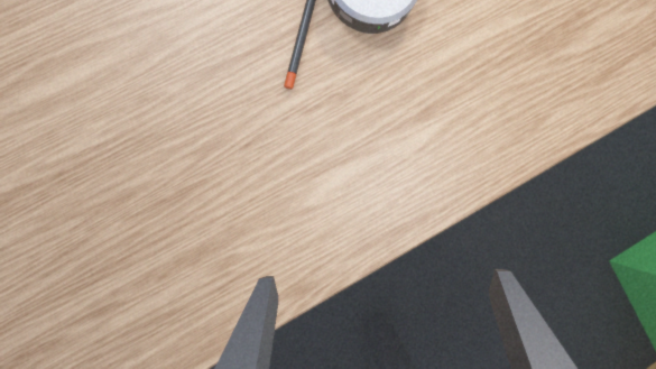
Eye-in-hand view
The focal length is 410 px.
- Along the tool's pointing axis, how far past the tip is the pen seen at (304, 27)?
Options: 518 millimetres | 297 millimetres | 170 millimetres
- 297 millimetres
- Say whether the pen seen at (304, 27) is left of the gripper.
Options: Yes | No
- Yes
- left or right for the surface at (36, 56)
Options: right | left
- left
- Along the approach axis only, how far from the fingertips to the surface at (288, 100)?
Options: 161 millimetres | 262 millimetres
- 262 millimetres
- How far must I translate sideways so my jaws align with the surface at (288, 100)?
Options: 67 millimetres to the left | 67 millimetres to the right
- 67 millimetres to the left
